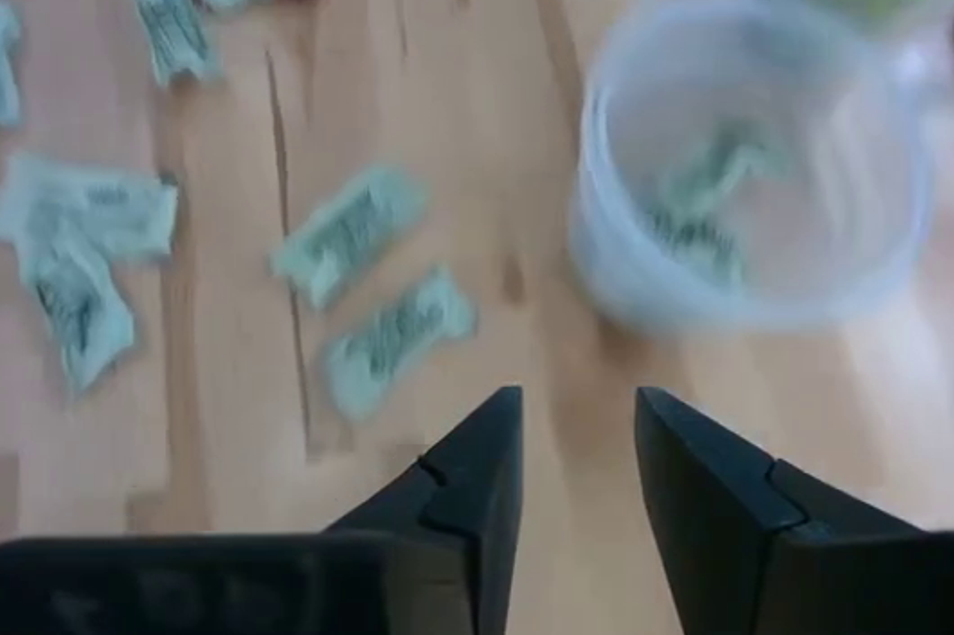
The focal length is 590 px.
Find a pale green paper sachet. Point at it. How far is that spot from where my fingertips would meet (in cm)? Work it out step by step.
Where the fingertips would meet: at (594, 418), depth ≈ 10.9 cm
Pale green paper sachet: at (182, 49), depth ≈ 22.2 cm
Forward = object depth - fingertip depth = 22.2 - 10.9 = 11.3 cm
Right of the fingertips ≈ -14.6 cm
Down from the fingertips ≈ -12.1 cm
Straight-line distance = √(forward² + right² + down²) = √(11.3² + (-14.6)² + (-12.1)²) = 22.1 cm
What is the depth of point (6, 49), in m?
0.218
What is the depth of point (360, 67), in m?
0.243
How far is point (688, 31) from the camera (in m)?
0.180
